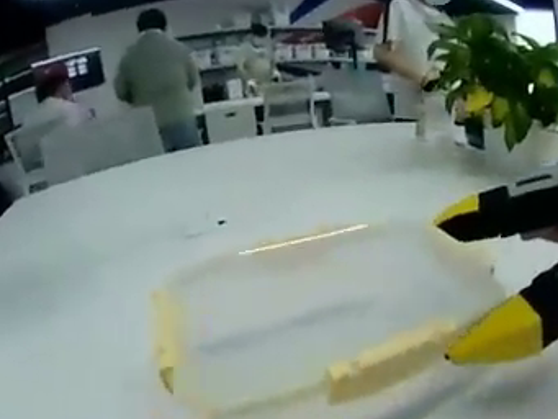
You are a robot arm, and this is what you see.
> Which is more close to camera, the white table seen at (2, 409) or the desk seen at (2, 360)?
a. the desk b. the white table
b
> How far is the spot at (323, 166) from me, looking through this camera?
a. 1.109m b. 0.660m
b
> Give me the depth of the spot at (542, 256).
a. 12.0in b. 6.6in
a
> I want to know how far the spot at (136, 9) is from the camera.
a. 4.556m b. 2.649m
a
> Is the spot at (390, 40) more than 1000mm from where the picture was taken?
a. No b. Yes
b
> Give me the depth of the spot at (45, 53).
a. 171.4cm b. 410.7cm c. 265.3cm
b
